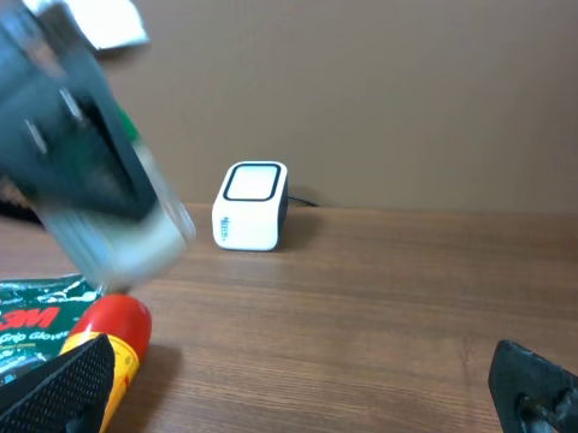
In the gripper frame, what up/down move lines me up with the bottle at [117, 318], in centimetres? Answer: down by 13.7
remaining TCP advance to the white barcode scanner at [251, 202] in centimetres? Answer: 40.3
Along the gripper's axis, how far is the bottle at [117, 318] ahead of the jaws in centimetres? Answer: 18.1
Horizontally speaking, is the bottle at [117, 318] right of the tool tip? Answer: nope
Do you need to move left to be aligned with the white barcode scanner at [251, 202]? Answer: yep
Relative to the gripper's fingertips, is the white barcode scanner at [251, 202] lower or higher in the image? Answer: higher
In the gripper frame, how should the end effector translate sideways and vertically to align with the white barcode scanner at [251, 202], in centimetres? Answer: left by 7.0, down by 12.8
